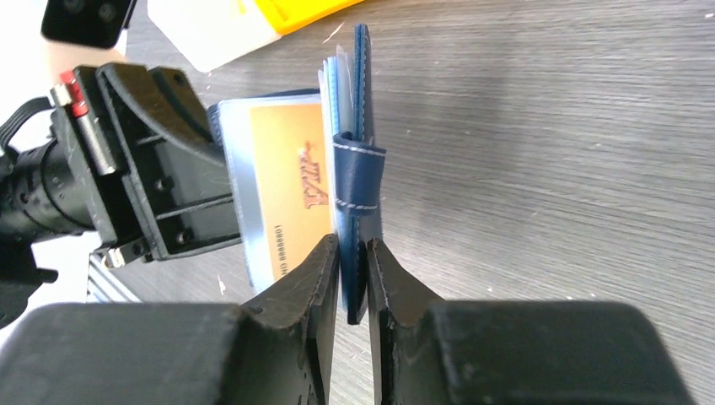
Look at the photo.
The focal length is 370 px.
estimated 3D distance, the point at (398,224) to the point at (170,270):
14.1 inches
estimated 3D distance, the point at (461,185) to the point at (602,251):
3.5 inches
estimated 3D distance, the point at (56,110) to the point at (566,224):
10.5 inches
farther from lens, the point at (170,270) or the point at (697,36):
the point at (170,270)
